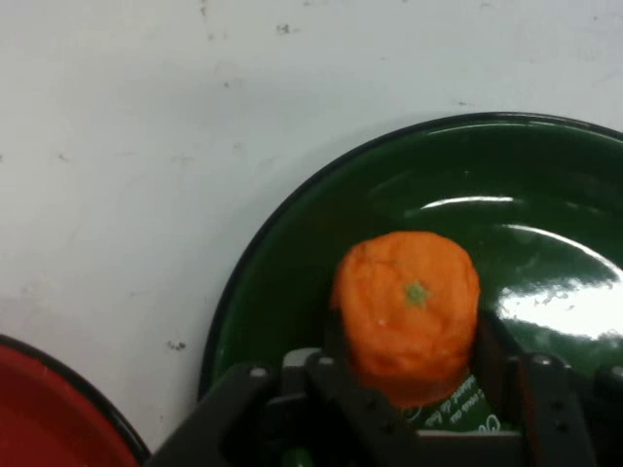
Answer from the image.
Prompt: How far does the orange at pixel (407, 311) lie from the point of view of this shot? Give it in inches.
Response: 6.6 inches

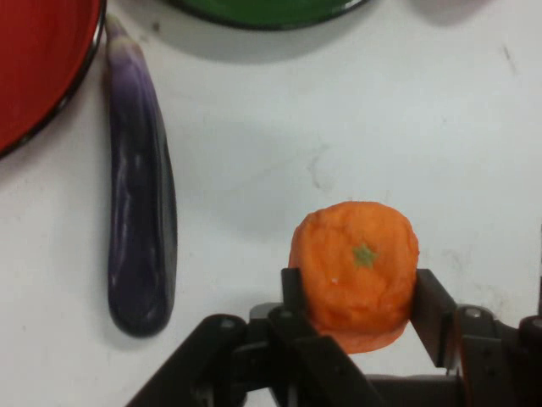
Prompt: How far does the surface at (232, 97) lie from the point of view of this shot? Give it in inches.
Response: 13.9 inches

